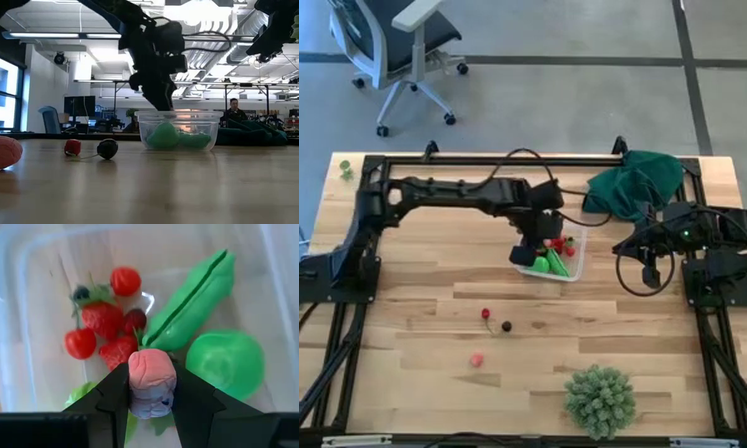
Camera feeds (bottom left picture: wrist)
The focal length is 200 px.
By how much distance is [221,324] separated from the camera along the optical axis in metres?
0.172

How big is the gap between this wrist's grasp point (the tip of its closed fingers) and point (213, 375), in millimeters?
46

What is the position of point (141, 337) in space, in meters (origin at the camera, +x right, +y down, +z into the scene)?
(-0.006, 0.001, 0.151)

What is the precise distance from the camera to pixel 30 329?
169mm

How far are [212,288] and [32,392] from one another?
0.166m

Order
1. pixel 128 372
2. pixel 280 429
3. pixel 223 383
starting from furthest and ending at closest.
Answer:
pixel 223 383 → pixel 128 372 → pixel 280 429

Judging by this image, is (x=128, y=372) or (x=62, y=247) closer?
(x=128, y=372)

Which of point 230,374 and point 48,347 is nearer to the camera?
point 230,374

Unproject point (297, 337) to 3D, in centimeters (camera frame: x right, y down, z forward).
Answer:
(12.0, 0.1, 17.3)

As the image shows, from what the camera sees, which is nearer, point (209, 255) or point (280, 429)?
point (280, 429)

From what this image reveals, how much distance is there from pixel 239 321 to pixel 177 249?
8.1 centimetres

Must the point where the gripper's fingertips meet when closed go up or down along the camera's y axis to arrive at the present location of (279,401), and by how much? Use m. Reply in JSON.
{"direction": "down", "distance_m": 0.032}

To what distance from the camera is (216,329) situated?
0.172 meters

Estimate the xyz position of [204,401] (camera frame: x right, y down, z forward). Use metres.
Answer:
(0.018, 0.021, 0.066)

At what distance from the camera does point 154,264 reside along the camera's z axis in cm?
17.6

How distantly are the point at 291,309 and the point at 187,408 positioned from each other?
0.149 m

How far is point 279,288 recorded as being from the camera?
17.6cm

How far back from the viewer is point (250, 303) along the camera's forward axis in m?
0.174

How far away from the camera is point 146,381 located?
8.4cm

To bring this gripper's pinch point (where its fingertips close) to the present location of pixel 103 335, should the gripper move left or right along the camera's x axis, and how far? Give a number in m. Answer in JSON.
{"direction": "left", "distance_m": 0.037}

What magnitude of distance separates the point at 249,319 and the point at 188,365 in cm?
7.2

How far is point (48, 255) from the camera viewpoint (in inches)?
6.86

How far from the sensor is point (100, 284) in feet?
0.567

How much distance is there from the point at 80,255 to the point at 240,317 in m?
0.147

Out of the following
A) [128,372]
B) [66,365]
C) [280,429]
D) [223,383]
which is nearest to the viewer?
[280,429]

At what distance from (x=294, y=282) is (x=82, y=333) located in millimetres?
180

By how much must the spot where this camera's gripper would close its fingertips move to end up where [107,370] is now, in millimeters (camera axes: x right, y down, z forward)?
(-37, 9, 57)
